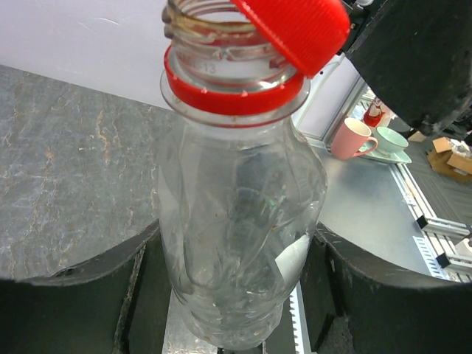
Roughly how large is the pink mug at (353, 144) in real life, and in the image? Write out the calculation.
Real span ≈ 10.9 cm
Edge pixels: (347, 158), (364, 124)
Span in the image = sqrt((364 - 347)^2 + (158 - 124)^2) = 38 px
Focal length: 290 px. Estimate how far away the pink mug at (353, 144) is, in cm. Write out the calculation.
Depth = focal length * real span / span in the image = 290 * 10.9 / 38 = 83.2 cm
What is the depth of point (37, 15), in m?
0.68
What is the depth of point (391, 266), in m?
0.08
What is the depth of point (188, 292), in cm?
9.9
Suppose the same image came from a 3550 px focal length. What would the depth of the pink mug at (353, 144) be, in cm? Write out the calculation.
Depth = focal length * real span / span in the image = 3550 * 10.9 / 38 = 1018.3 cm
